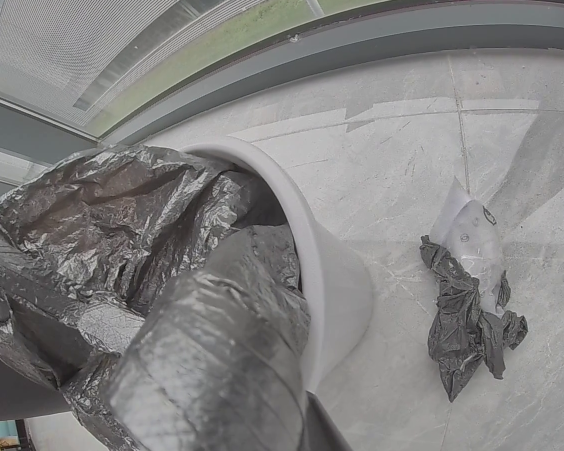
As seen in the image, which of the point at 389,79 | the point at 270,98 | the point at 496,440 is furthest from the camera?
the point at 270,98

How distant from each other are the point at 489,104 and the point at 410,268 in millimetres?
257

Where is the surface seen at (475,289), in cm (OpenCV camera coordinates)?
(18.0, 5.6, 20.1)

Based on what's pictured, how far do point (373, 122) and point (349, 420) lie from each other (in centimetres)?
42.6

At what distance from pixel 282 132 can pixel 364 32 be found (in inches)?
8.57

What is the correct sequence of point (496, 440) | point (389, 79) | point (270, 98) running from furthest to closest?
point (270, 98) → point (389, 79) → point (496, 440)

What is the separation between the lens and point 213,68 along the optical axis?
0.544m

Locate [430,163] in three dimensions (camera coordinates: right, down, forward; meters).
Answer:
(0.195, -0.086, 0.313)

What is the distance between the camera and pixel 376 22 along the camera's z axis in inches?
13.86

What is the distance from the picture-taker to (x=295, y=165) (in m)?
0.421

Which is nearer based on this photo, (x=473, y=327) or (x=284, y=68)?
(x=473, y=327)

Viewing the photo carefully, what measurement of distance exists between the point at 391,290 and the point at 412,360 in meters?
0.092

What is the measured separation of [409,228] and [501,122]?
0.652 ft

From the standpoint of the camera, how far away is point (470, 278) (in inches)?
8.06

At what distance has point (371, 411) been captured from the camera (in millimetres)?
275

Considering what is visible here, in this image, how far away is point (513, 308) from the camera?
0.738 feet

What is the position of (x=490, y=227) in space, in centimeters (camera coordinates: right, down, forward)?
(19.1, -0.3, 19.8)

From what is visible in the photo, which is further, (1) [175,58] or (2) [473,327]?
(1) [175,58]

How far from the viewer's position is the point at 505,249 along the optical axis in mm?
246

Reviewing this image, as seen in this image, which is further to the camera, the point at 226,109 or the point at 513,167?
the point at 226,109

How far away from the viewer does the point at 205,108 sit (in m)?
0.579

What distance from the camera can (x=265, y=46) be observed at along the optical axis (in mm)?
470

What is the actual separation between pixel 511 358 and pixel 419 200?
224mm
